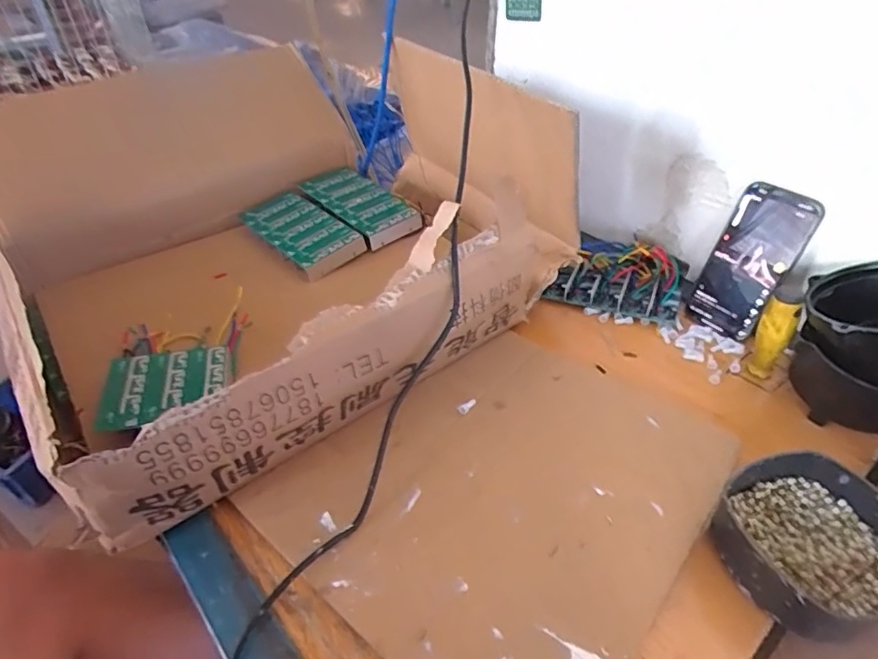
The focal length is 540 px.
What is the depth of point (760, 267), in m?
0.583
